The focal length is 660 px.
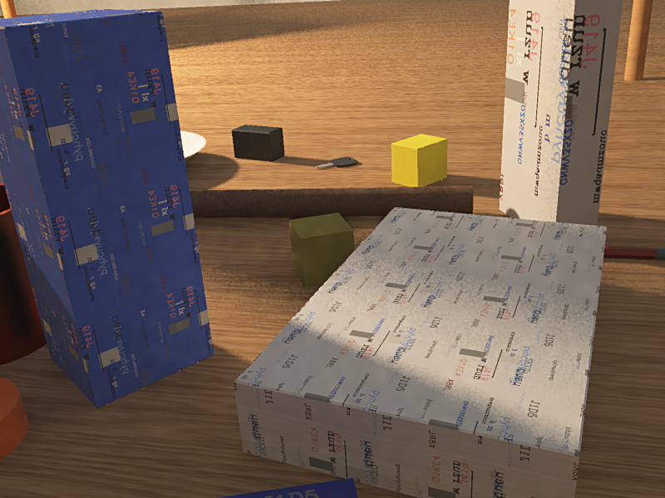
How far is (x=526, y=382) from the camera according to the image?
282 mm

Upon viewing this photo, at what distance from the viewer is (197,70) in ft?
4.775

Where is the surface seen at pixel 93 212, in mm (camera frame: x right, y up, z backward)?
(-114, 18, -318)

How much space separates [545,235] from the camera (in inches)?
16.66

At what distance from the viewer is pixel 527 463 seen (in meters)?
0.250

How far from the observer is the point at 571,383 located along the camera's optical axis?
27.9cm

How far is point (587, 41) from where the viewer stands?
1.454 feet

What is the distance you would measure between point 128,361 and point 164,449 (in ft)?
0.191

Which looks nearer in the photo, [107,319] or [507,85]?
[107,319]

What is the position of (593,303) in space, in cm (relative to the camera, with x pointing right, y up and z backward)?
(13.4, -2.8, -34.0)

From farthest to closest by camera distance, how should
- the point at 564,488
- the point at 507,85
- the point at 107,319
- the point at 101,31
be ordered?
the point at 507,85 → the point at 107,319 → the point at 101,31 → the point at 564,488

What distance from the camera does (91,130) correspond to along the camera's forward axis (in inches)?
12.07

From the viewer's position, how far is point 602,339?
0.384 m

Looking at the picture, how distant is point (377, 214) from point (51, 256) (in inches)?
12.13

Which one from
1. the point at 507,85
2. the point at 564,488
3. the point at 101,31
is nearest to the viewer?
the point at 564,488

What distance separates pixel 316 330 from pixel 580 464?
0.135m

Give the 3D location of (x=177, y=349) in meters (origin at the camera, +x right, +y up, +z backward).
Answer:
(-0.087, -0.056, -0.372)

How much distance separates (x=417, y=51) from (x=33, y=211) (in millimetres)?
1327

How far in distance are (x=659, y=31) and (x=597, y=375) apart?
1.561 m

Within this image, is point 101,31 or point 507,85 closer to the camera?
point 101,31

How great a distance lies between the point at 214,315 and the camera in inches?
17.11

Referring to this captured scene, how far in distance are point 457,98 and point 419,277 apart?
2.328ft
